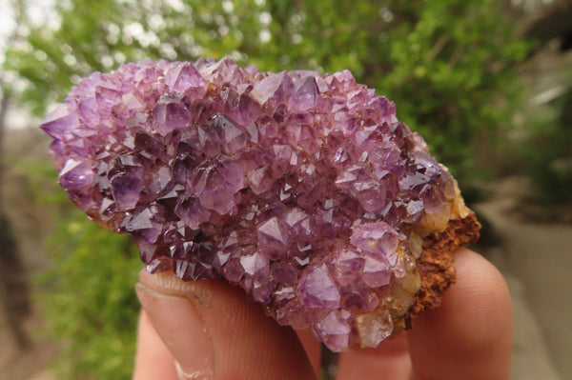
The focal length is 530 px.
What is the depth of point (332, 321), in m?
0.07
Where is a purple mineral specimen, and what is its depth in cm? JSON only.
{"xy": [259, 187], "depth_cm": 7.8}
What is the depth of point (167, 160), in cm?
8.2
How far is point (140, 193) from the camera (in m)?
0.08
